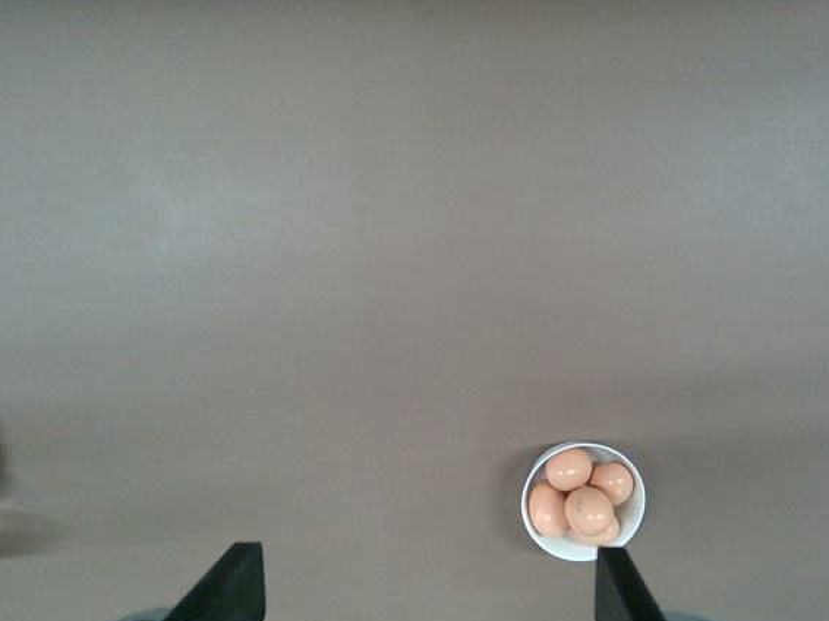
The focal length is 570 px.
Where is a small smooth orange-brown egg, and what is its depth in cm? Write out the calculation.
Position in the image: (545, 503)
Endpoints: (543, 481), (551, 536)
Apparent span = √((551 − 543)² + (536 − 481)²) = 56 px
Physical span ≈ 5.1 cm
Distance from the camera = focal length × physical span ÷ apparent span = 570 × 5.1 ÷ 56 = 51.9 cm
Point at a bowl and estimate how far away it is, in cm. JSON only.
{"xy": [630, 511], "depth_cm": 54.4}
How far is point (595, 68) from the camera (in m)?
0.527
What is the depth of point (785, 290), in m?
0.557
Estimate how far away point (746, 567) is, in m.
0.592
